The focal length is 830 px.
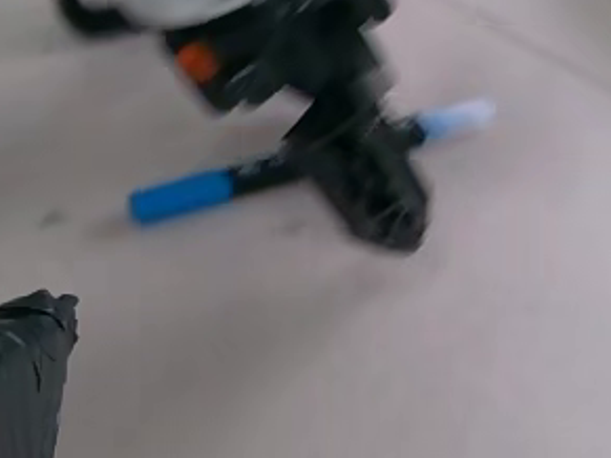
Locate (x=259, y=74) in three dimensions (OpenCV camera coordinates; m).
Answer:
(-0.012, -0.041, 0.219)

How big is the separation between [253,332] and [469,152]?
0.116 meters

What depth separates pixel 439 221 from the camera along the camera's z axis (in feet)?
0.907

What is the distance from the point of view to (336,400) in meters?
0.226

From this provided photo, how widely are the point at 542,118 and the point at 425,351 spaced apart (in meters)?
0.128

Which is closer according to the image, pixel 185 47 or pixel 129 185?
pixel 185 47

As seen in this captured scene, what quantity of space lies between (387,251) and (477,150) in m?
0.065

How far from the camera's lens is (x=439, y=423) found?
0.227m

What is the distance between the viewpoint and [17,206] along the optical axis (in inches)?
9.67

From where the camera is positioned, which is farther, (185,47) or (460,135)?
(460,135)

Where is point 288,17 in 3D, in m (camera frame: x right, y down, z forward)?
(-0.004, -0.053, 0.208)

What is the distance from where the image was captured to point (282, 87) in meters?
0.227

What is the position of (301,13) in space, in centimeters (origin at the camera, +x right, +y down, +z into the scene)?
(-0.1, -5.4, 21.0)

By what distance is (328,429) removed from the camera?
21.9 centimetres

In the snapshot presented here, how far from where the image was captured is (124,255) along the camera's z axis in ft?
0.796

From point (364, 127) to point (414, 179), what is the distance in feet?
0.090

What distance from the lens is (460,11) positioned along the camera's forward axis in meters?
0.362

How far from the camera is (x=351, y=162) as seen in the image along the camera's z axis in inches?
9.43

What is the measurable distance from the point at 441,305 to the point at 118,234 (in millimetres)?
101

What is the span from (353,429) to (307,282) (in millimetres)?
49
